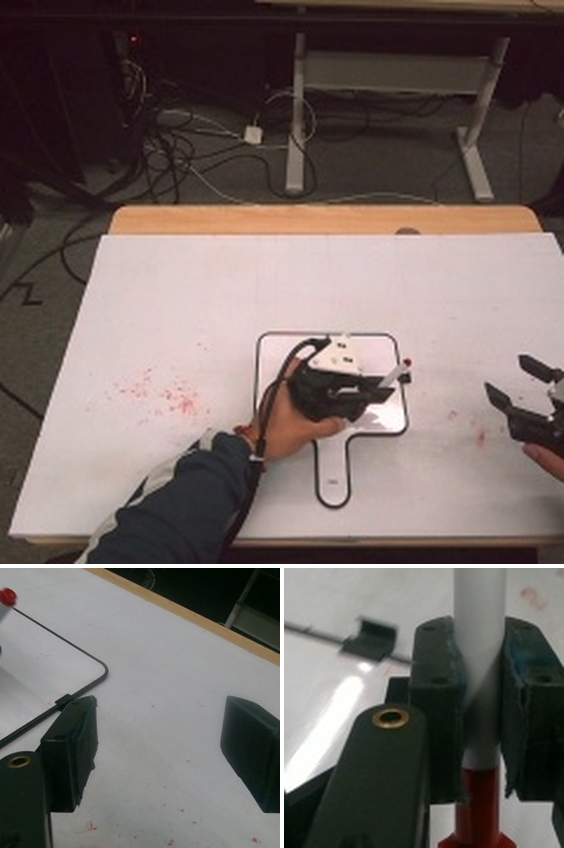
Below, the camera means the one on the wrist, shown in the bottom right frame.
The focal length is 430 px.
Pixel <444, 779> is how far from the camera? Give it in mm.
roughly 78 mm

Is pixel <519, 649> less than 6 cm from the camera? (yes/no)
no

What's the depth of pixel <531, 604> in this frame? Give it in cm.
roughly 19.3 cm

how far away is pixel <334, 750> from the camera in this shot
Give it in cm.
roughly 14.1 cm

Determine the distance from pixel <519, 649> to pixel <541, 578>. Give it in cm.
roughly 13.8 cm

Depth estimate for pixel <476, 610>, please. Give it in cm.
roughly 7.4 cm

